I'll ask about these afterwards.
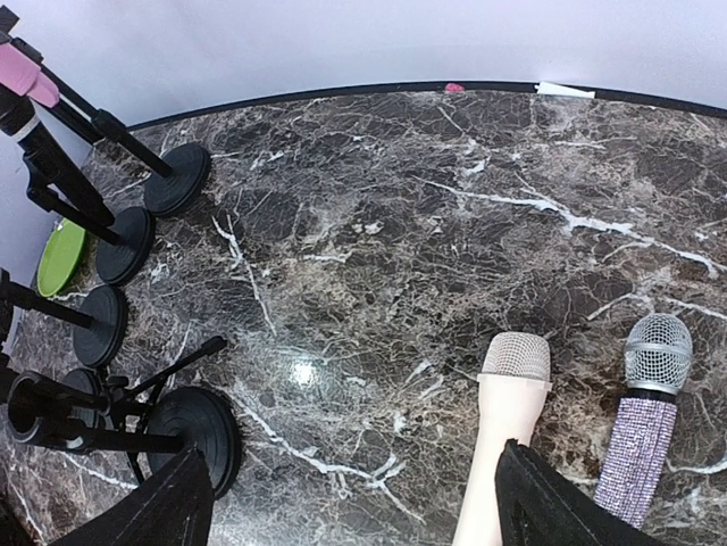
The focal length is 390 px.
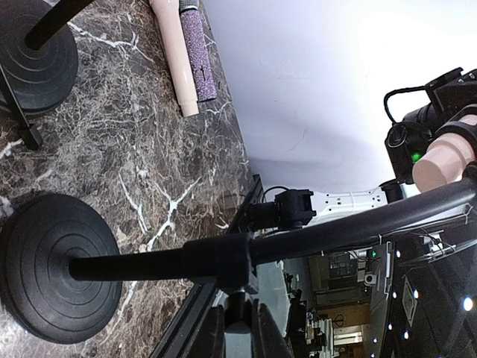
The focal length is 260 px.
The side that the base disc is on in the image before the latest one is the left.
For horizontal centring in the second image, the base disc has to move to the right.
